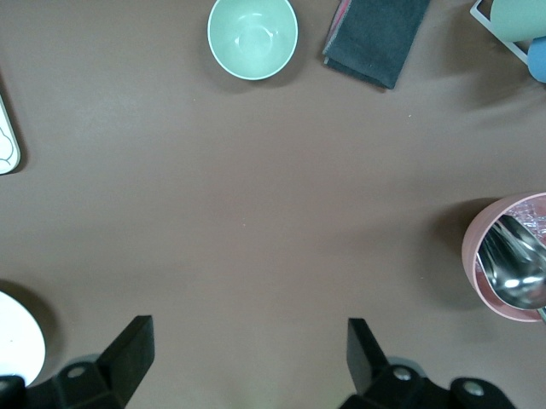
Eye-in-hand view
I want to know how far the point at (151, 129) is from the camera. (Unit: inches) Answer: ~20.4 inches
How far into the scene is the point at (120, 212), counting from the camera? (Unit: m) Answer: ~0.549 metres
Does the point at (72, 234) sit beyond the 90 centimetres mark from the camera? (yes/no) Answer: no
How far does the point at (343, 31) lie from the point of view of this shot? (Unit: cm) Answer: ~45.8 centimetres
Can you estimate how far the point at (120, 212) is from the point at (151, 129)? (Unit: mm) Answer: ~149 millimetres
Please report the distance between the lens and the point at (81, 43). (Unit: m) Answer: ~0.490 metres
